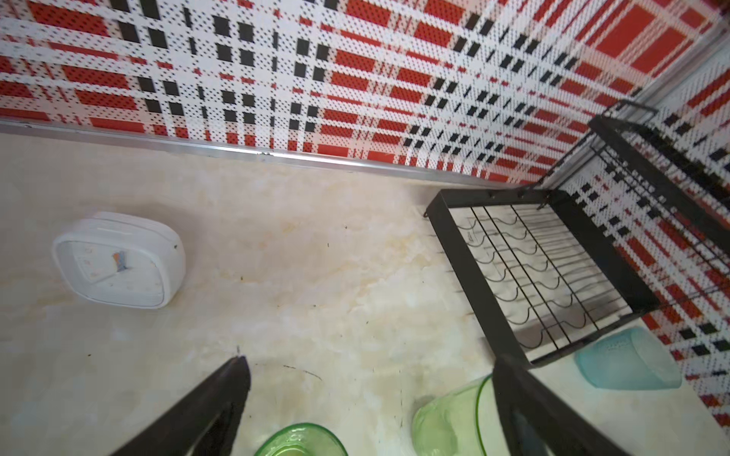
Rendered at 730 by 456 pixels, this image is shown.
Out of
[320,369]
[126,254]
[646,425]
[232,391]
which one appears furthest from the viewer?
[646,425]

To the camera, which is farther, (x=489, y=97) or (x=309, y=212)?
(x=489, y=97)

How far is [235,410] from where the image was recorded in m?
0.09

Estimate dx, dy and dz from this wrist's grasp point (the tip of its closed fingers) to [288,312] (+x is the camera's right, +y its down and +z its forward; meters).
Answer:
(-0.106, 0.054, 0.237)

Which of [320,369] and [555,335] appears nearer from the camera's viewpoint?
[320,369]

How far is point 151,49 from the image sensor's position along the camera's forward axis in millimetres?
355

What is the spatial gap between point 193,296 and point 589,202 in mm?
922

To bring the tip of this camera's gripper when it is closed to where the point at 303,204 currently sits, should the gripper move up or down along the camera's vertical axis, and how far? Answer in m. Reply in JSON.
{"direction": "up", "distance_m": 0.084}

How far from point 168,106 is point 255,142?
0.14m

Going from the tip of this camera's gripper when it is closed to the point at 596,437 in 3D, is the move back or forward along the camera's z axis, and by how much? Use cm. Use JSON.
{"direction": "back", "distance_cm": 3.4}

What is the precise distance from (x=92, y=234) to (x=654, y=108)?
1001 millimetres

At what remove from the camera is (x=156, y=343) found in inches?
10.67

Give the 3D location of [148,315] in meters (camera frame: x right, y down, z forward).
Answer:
(-0.244, 0.093, 0.282)

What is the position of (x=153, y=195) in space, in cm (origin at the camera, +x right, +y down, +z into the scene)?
(-30.6, -4.0, 36.1)

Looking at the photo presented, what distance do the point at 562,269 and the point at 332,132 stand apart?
22.50 inches

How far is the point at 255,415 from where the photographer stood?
0.27 metres

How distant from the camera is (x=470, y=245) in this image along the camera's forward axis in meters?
0.50

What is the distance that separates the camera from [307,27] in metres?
0.38

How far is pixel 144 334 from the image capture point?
0.27m

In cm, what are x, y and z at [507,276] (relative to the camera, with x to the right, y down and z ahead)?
(26.1, 9.0, 49.1)

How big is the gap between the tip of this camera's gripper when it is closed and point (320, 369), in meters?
0.25

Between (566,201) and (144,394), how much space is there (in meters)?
0.83

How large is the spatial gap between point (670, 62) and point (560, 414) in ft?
2.74

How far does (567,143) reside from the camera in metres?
0.68

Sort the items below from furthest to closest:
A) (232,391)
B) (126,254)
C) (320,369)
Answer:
(320,369) > (126,254) > (232,391)

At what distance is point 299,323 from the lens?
0.33 m

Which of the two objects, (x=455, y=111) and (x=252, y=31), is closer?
(x=252, y=31)
